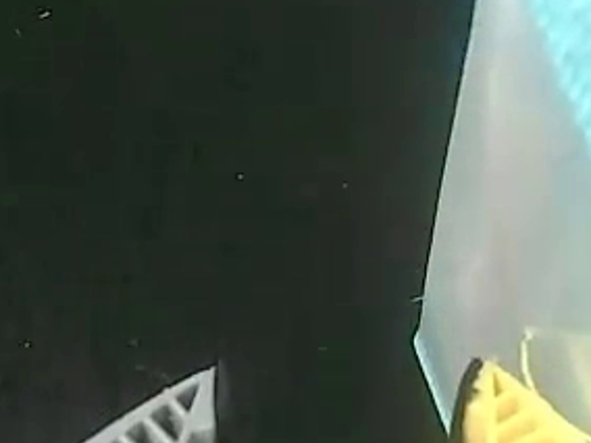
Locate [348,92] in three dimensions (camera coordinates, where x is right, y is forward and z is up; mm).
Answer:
(17, 310, 42)

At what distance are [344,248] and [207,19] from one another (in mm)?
94

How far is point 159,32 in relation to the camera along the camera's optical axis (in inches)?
12.60

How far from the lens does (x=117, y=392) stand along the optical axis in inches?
10.70

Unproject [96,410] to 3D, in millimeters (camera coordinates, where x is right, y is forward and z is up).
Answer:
(-56, 270, -54)

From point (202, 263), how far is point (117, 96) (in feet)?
0.213

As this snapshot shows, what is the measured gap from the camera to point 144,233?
291mm

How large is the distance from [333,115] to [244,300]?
0.069m

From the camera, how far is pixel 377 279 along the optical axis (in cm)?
28.4

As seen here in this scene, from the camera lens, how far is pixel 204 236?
0.953 ft

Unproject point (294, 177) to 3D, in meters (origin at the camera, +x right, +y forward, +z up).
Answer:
(0.000, 0.298, 0.014)

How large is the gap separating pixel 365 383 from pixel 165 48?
130mm

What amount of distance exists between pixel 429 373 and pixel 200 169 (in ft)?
0.315

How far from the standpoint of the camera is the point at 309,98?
0.309 m

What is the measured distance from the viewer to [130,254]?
28.8 centimetres

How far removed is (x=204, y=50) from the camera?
1.040 feet

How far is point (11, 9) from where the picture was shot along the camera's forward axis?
1.064ft
